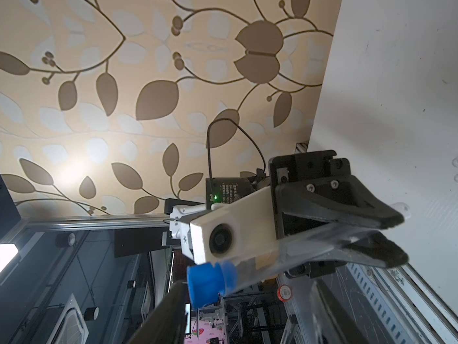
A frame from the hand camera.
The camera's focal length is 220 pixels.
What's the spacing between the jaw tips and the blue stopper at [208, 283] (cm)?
Approximately 1.7 centimeters
